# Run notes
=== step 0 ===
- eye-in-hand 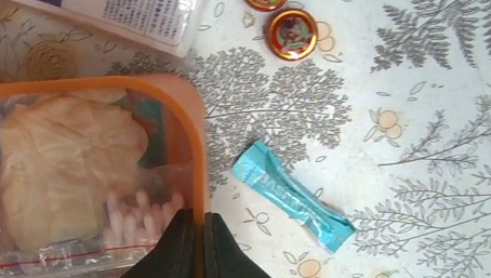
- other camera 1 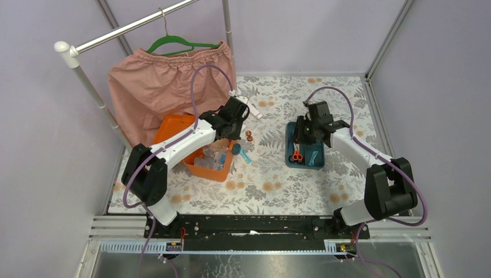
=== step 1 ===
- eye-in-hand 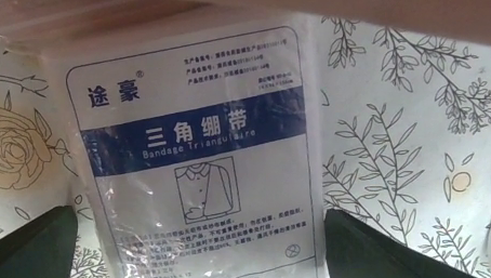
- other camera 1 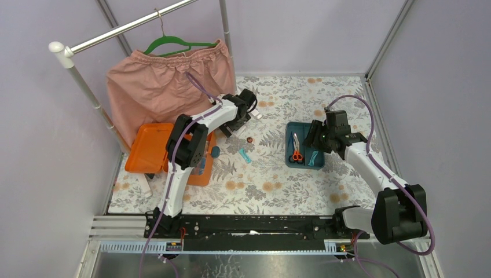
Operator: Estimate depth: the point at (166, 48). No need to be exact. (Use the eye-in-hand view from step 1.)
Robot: 111 mm
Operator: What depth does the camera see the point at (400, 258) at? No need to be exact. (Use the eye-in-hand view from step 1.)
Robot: 102 mm
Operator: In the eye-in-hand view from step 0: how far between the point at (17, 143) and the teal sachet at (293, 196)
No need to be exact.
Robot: 142 mm
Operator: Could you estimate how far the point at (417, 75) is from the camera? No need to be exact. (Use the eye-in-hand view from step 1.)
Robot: 152 mm
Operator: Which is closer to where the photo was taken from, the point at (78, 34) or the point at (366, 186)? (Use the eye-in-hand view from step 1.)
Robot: the point at (78, 34)
